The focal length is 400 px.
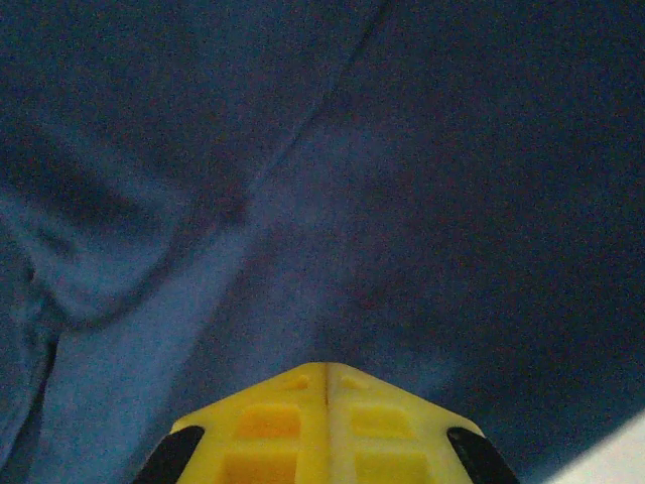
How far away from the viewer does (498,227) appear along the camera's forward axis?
9.5 centimetres

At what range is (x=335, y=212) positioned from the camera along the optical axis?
0.344ft

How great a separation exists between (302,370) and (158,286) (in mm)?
63

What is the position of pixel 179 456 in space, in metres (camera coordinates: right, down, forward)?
(-0.020, 0.031, 0.056)

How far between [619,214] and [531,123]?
0.089ft

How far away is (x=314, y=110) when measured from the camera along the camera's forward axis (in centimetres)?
9.9

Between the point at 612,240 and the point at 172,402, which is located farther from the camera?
the point at 172,402

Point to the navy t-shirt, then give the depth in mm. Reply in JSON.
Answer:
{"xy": [403, 182], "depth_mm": 99}

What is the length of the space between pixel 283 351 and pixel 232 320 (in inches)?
0.72

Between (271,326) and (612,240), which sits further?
(271,326)

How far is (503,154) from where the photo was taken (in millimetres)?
90

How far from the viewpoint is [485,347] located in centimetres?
10.1

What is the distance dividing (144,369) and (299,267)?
70mm

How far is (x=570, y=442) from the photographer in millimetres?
96

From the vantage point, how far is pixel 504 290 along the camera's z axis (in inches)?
3.83

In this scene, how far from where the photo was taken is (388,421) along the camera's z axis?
0.072 m

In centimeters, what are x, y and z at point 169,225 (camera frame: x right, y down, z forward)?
(-4.5, -0.5, 11.8)

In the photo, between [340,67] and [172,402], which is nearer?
[340,67]
